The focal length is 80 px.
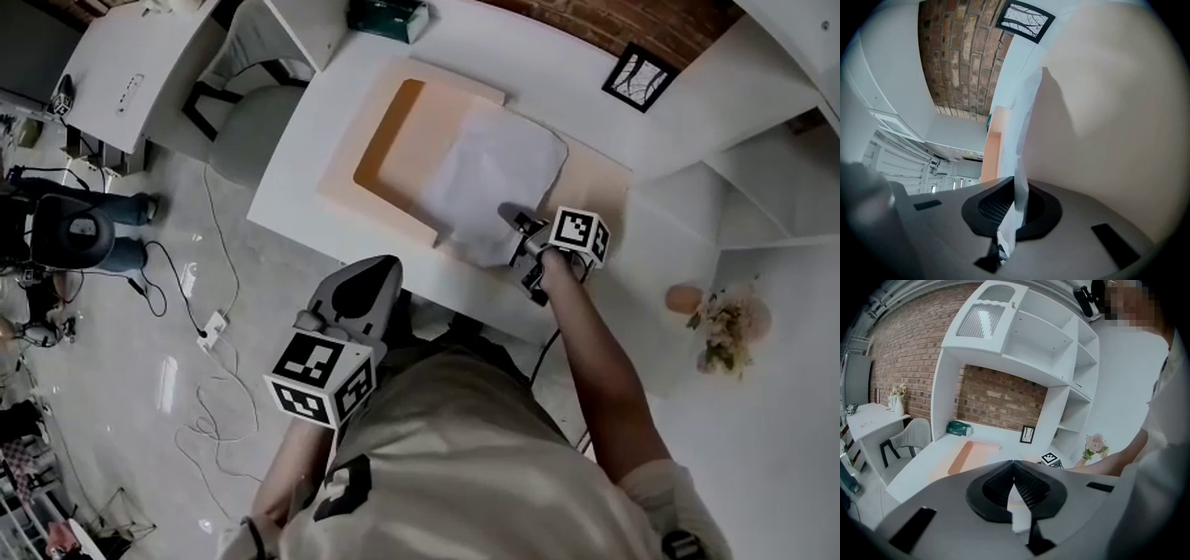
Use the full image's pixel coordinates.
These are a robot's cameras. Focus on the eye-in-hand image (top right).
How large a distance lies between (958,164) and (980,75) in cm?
328.4

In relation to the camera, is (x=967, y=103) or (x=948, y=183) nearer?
(x=967, y=103)

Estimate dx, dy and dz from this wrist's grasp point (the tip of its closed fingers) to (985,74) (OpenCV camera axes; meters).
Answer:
(-0.151, -0.391, 0.260)

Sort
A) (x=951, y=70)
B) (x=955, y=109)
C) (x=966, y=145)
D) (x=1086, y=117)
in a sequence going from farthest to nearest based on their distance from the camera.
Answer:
(x=955, y=109) > (x=966, y=145) > (x=951, y=70) > (x=1086, y=117)

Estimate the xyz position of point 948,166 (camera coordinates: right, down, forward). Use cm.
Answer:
(-324.7, 137.5, 325.3)

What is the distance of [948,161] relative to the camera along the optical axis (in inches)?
125.77

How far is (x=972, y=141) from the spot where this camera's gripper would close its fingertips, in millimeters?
524

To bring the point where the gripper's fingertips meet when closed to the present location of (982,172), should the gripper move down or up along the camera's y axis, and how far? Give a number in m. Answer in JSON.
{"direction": "down", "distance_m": 0.089}

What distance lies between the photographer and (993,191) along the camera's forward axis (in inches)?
2.74

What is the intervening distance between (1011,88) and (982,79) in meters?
0.19

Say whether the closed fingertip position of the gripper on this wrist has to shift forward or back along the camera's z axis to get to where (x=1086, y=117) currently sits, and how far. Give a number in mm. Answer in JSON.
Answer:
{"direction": "back", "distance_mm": 49}

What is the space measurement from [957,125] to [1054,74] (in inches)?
25.93

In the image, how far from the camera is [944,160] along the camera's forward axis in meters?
2.84

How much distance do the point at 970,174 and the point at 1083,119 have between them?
8.788ft

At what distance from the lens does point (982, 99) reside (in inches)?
20.43

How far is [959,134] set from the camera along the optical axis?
0.52 metres

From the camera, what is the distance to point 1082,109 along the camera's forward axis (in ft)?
0.20

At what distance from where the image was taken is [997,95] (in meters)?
0.41

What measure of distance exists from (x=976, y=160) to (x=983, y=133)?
84.48 inches

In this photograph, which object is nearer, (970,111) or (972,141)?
(972,141)

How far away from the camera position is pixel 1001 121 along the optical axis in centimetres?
29.2

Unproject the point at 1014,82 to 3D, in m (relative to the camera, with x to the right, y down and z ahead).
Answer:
(-0.003, -0.249, 0.335)

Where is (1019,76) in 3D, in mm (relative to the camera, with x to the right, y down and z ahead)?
(16, -256, 302)

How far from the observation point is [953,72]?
0.33 metres

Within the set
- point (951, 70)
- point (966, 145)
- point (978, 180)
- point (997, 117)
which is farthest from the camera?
point (978, 180)

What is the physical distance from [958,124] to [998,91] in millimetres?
402

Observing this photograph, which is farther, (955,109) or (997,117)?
(955,109)
